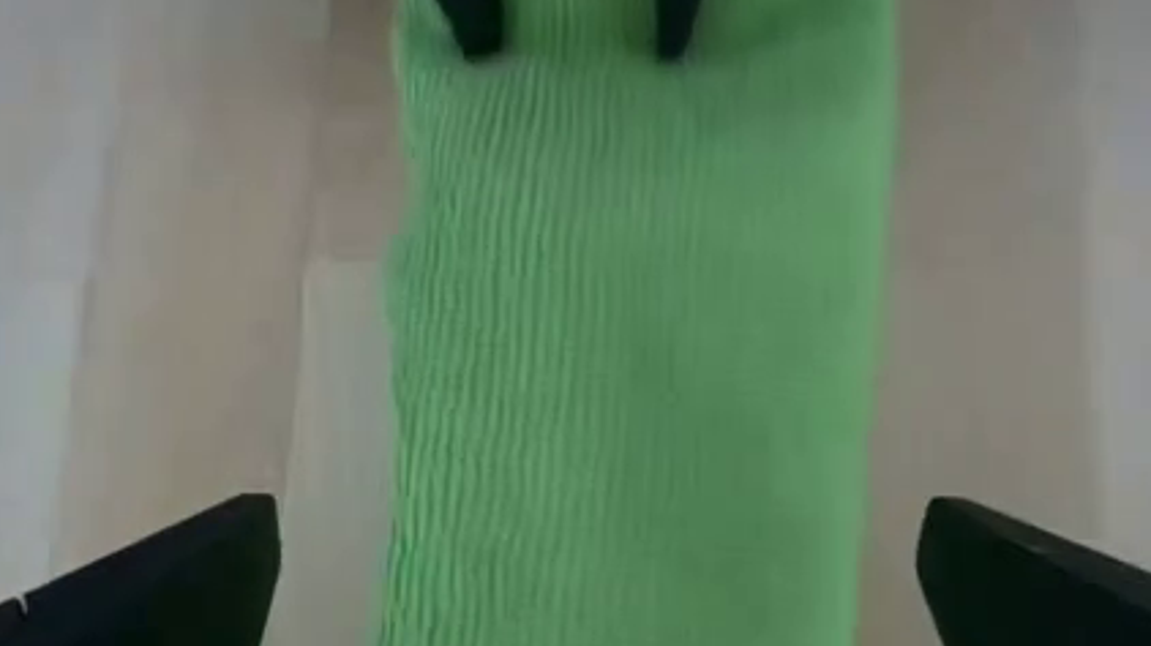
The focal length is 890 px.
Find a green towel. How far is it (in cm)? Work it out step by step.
Pixel: (636, 257)
Opposite edges: (395, 361), (871, 394)
Span in the image = √((871 - 395)² + (394 - 361)²) = 477 px
Actual span ≈ 7.8 cm
Depth = focal length × actual span / span in the image = 890 × 7.8 / 477 = 14.6 cm
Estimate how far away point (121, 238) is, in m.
0.174
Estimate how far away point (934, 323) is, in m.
0.146
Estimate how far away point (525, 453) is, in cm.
14.1
